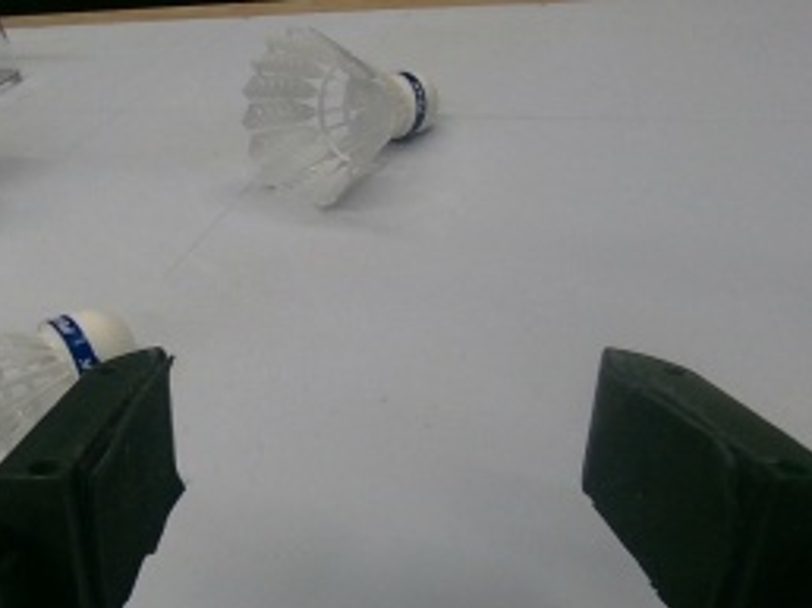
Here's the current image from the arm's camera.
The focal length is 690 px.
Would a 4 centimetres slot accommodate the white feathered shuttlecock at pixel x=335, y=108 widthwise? No.
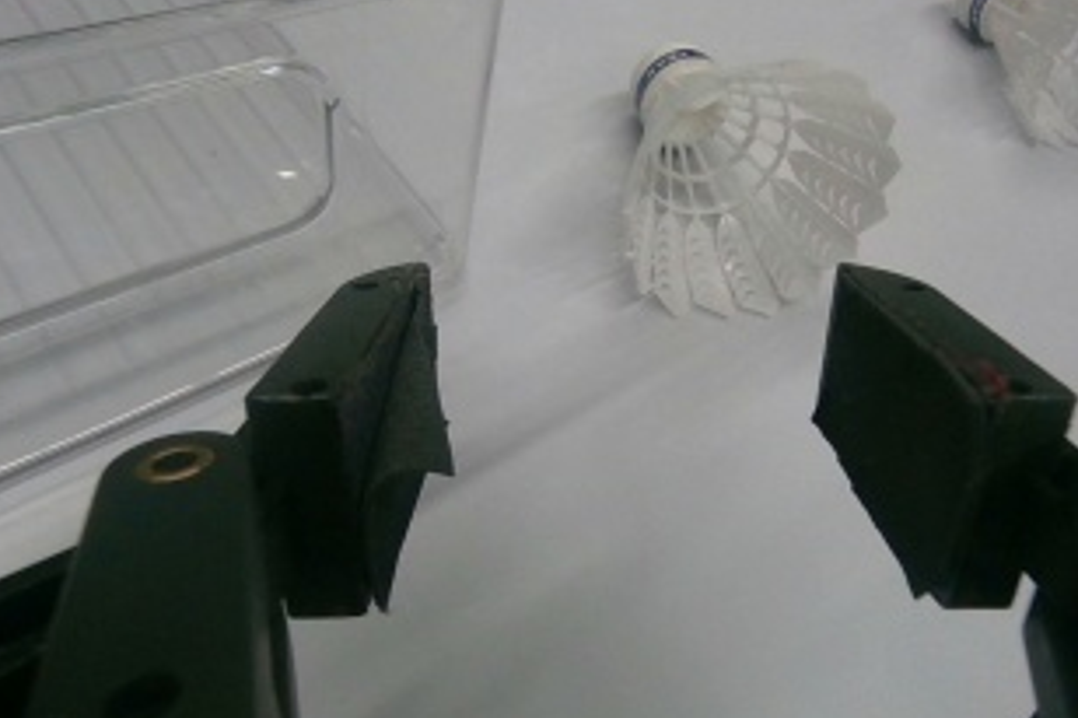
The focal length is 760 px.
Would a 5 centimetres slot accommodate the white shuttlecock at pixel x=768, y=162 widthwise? No.
